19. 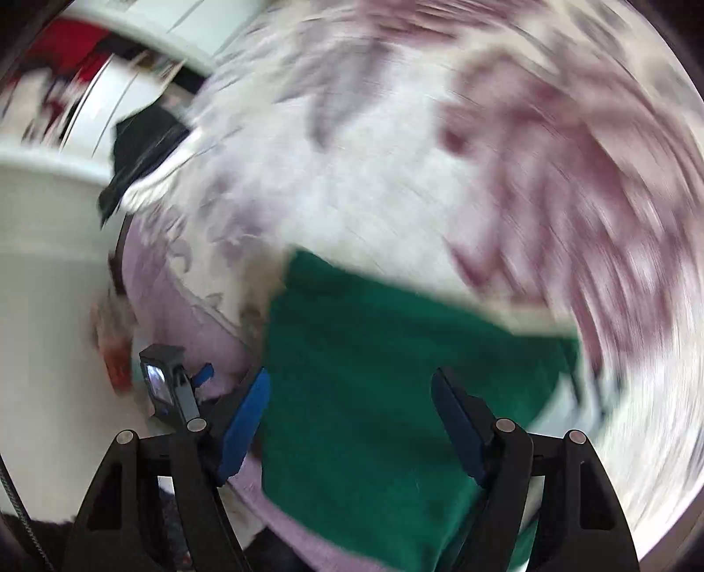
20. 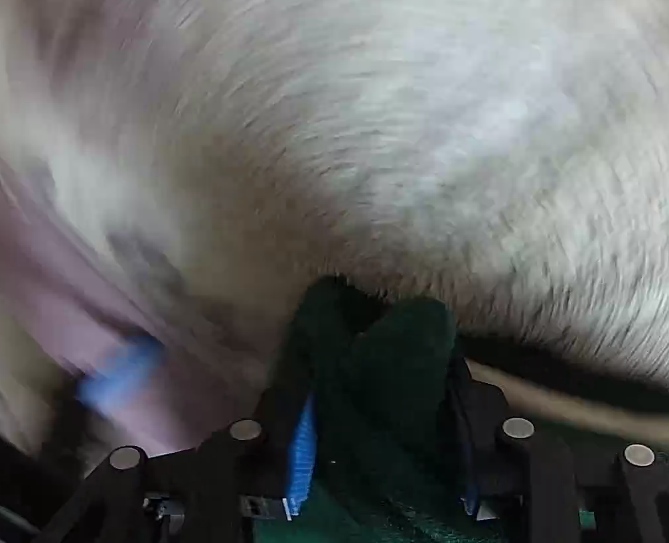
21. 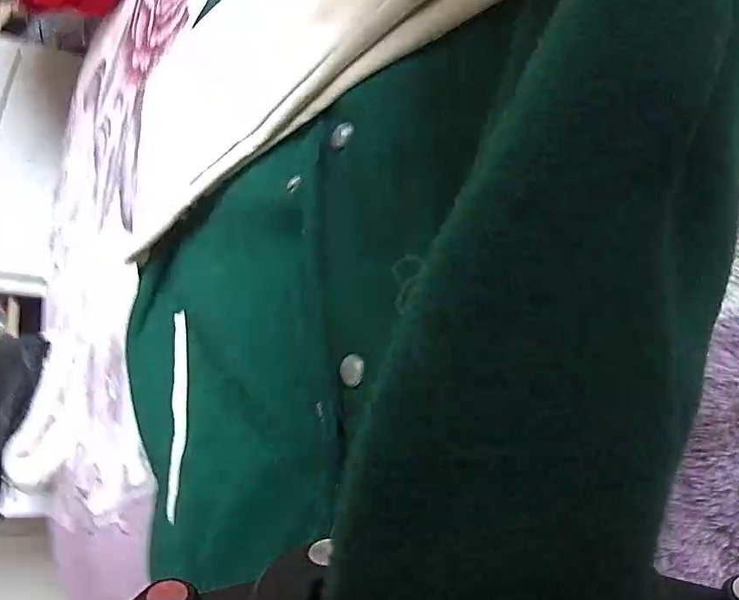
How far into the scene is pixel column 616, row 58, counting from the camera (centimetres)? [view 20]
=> The camera is 6.6 cm from pixel column 616, row 58.
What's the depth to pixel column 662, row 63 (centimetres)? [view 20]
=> Looks like 6.1 cm.
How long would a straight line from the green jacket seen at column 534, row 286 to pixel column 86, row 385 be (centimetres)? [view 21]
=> Looks like 67.9 cm.
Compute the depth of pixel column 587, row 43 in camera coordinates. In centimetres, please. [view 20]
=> Close to 6.8 cm.
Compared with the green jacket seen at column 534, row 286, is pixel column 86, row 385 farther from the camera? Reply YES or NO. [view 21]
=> YES
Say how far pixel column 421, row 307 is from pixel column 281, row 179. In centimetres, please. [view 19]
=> It comes to 26.1 cm.
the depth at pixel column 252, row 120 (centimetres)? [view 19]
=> Maybe 39.5 cm.
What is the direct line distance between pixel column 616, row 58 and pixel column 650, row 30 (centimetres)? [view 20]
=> About 1.2 cm apart.
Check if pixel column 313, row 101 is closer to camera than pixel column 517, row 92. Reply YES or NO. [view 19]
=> NO
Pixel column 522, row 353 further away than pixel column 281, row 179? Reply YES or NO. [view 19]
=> NO
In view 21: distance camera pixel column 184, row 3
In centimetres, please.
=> 57.4 cm or so.
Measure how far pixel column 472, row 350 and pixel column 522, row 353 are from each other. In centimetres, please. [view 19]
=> Looks like 5.3 cm.
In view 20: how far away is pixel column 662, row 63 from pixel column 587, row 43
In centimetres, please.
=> Just about 2.0 cm.
